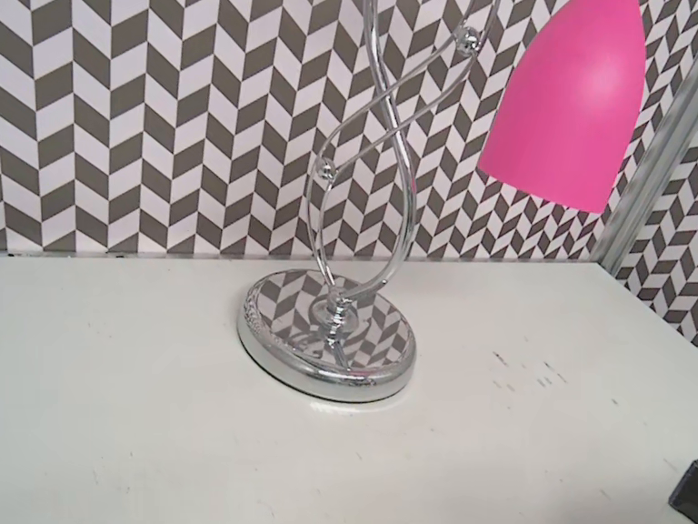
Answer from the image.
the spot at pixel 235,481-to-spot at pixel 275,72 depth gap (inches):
7.4
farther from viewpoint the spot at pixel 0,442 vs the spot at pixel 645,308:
spot at pixel 645,308
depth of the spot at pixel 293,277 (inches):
20.5
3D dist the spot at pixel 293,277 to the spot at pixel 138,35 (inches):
7.8
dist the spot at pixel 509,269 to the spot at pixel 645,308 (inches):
6.8
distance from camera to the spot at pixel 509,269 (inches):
28.4
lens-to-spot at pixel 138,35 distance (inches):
18.9
